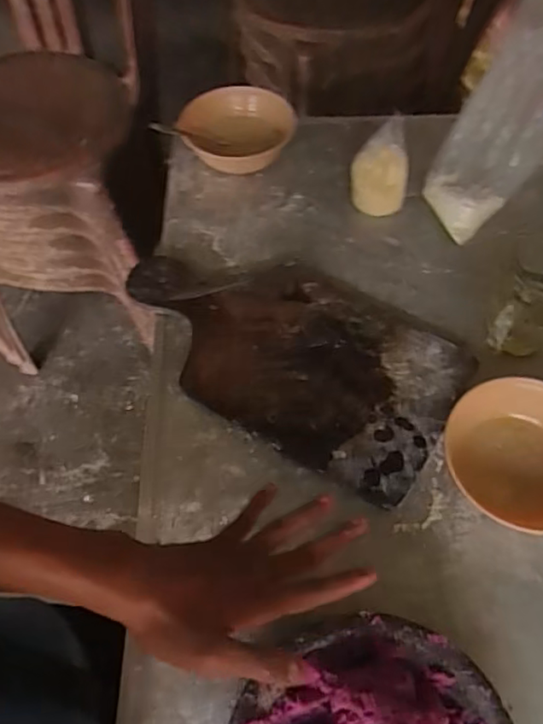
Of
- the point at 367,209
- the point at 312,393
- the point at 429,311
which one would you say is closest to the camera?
the point at 312,393

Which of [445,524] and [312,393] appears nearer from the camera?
[445,524]

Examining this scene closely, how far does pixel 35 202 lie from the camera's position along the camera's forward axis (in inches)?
39.17

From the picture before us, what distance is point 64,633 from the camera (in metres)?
0.48

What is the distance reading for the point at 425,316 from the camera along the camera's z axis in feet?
2.12

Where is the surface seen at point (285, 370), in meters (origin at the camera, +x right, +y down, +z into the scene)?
(0.015, 0.008, 0.603)

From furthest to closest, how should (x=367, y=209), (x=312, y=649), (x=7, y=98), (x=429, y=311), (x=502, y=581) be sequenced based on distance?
(x=7, y=98) → (x=367, y=209) → (x=429, y=311) → (x=502, y=581) → (x=312, y=649)

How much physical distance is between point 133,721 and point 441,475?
0.33m

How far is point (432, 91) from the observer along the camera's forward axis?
42.93 inches

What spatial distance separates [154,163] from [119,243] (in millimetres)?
164

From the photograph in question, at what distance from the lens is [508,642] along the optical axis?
470 mm

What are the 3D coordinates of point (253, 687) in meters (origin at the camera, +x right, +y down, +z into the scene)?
(-0.013, 0.232, 0.416)

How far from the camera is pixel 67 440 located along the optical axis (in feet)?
4.63

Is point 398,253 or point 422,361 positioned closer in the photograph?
point 422,361

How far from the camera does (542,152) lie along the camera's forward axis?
25.72 inches

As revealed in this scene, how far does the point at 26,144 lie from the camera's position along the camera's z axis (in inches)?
39.70

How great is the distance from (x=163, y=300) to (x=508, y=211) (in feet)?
1.41

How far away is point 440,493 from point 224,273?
1.119ft

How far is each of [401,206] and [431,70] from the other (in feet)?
1.54

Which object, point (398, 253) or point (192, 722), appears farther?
point (398, 253)

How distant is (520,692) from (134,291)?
0.53m

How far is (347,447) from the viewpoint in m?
0.56

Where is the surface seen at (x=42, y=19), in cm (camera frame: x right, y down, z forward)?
(-44.4, -66.5, 118.5)
